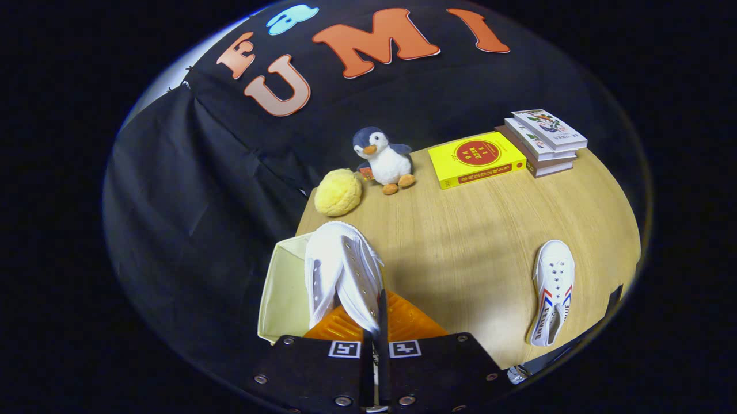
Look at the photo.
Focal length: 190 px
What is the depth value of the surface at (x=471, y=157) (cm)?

around 45.9cm

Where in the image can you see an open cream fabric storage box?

(x=281, y=287)

